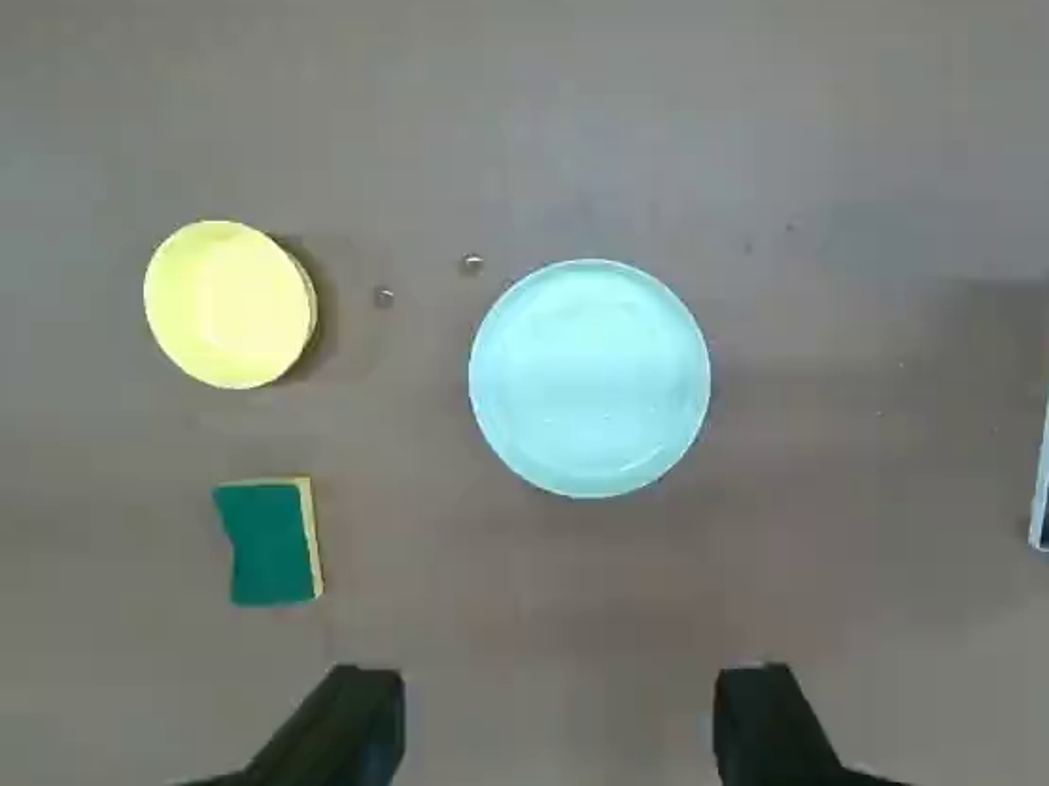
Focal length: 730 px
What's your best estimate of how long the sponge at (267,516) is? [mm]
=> 107 mm
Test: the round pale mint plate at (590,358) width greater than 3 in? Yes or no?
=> Yes
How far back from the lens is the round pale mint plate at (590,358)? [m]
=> 0.568 m
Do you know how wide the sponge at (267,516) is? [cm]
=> 6.6 cm
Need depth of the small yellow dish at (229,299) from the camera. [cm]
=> 55.6 cm
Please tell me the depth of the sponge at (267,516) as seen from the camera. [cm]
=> 57.9 cm
